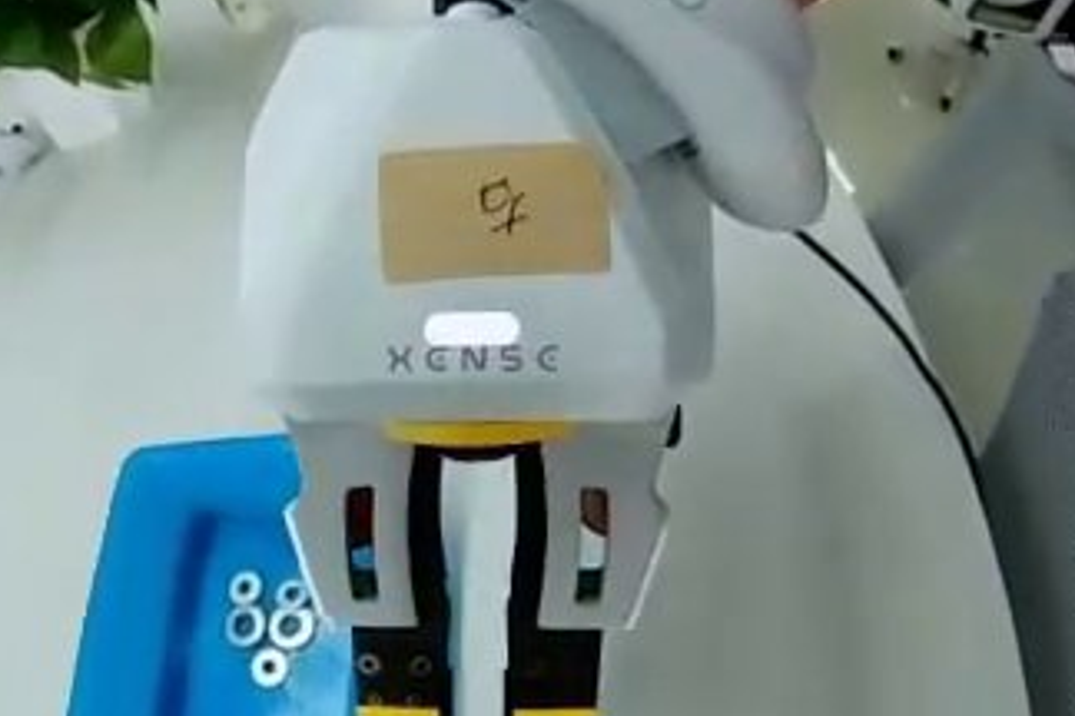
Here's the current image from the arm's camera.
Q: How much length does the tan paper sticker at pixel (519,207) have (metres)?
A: 0.025 m
